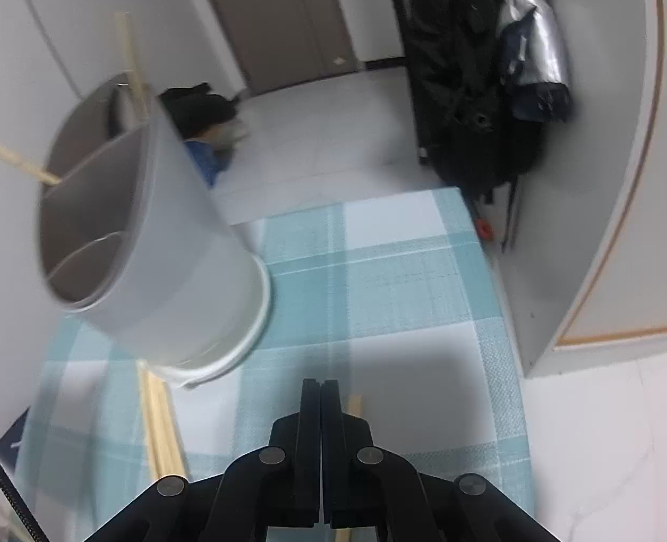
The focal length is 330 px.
how far away is pixel (215, 370) from the camera in this shot Answer: ~7.7 inches
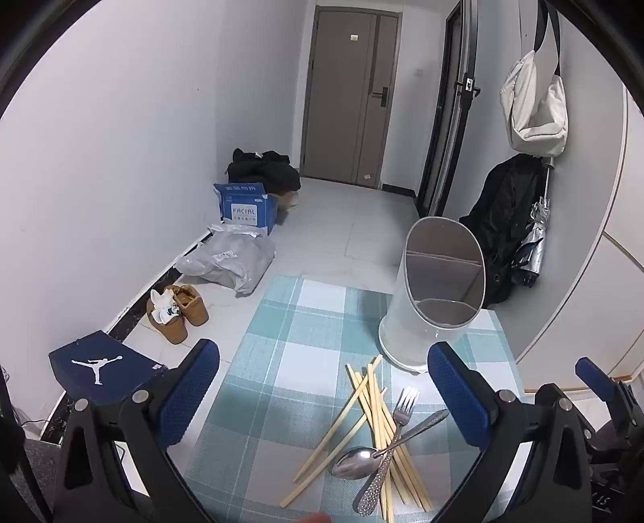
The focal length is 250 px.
how far away is pixel (141, 288) from the camera in this shot Answer: ~31.9 inches
